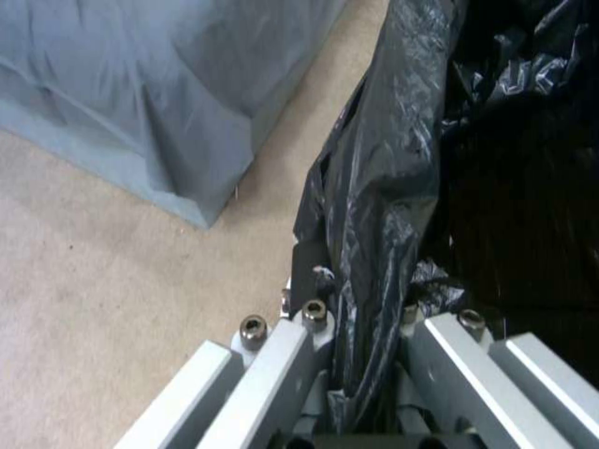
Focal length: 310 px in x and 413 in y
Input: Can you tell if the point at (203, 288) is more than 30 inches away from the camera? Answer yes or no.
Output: no
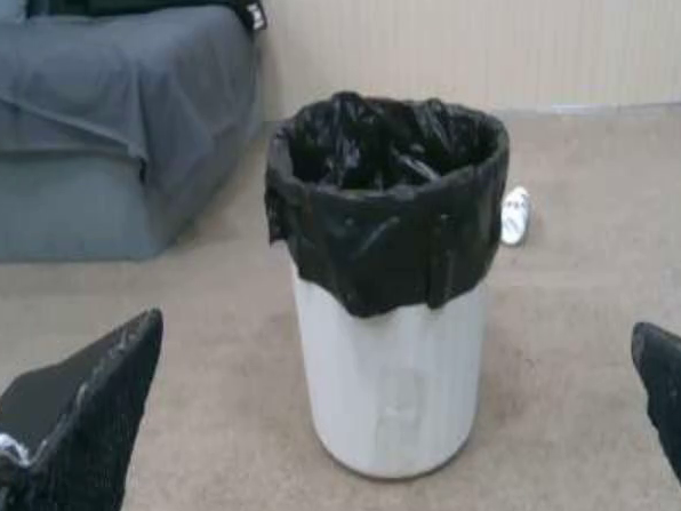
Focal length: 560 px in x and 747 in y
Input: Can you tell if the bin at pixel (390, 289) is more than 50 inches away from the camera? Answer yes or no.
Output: no
